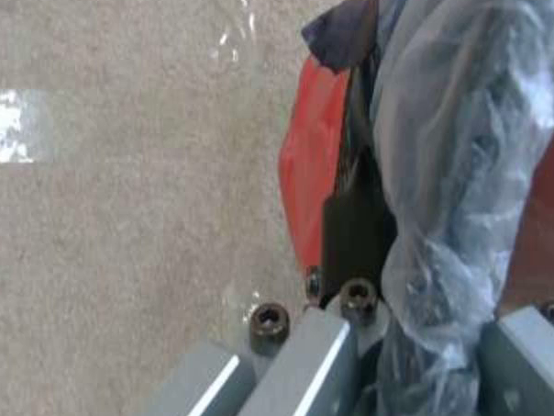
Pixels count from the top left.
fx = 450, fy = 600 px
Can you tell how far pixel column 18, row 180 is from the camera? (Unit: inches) 14.8 in
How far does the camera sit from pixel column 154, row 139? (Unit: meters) 0.401 m
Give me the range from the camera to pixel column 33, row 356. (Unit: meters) 0.383 m
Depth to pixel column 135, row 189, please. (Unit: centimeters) 39.9 cm
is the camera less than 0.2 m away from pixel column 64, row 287 No
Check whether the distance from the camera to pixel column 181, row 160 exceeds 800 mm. No
